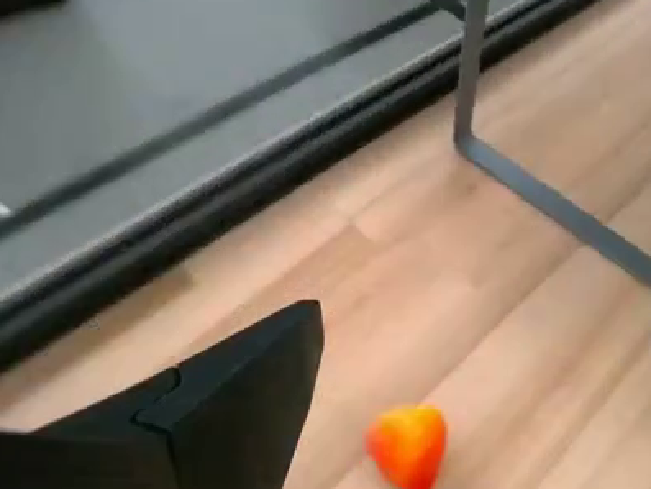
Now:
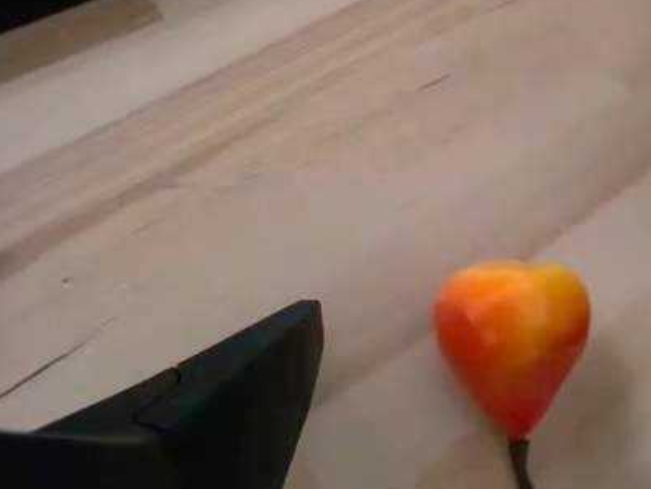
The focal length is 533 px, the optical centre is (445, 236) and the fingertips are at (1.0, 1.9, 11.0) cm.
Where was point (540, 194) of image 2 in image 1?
[425, 361]
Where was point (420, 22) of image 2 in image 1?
[348, 262]
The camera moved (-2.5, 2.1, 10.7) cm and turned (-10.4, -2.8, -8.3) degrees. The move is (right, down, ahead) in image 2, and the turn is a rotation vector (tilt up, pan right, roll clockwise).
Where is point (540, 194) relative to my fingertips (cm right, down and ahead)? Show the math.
Same point in image 1: (425, 361)
Lens distortion: small
Without the rotation = (425, 361) rotated by (10.4, 2.8, 8.3) degrees = (441, 260)
Shift in x = 441 − 540 = -99 px
Pixels from centre = 441 − 445 = -4 px
Depth = (focal length × move right − pixels from centre × move ahead) ÷ shift = (533 × (-2.5) − (-4) × 10.7) ÷ (-99) = (-1332.5 − (-42.8)) ÷ (-99) = -1289.7 ÷ (-99) = 13.0 cm
Right of the camera = (x − centre x) × depth ÷ focal length = (540 − 445) × 13.0 ÷ 533 = 2.3 cm
Down from the camera = (y − centre y) × depth ÷ focal length = (194 − 236) × 13.0 ÷ 533 = -1.0 cm
Offset = (right, down, depth) − fingertips = (2.3, -1.0, 13.0) − (1.0, 1.9, 11.0) = (1.3, -2.9, 2.0) cm
Would closing now pinch that exact spot? no
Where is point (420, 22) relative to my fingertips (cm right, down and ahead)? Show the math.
Same point in image 1: (348, 262)
Lens distortion: small
Without the rotation = (348, 262) rotated by (10.4, 2.8, 8.3) degrees = (378, 153)
Shift in y = 153 − 22 = 131 px
Pixels from centre = 153 − 236 = -83 px
Depth = (focal length × move down − pixels from centre × move ahead) ÷ shift = (533 × 2.1 − (-83) × 10.7) ÷ 131 = (1119.3 − (-888.1)) ÷ 131 = 2007.4 ÷ 131 = 15.3 cm
Right of the camera = (x − centre x) × depth ÷ focal length = (420 − 445) × 15.3 ÷ 533 = -0.7 cm
Down from the camera = (y − centre y) × depth ÷ focal length = (22 − 236) × 15.3 ÷ 533 = -6.1 cm
Offset = (right, down, depth) − fingertips = (-0.7, -6.1, 15.3) − (1.0, 1.9, 11.0) = (-1.7, -8.0, 4.3) cm
Would closing now pinch that exact spot? no
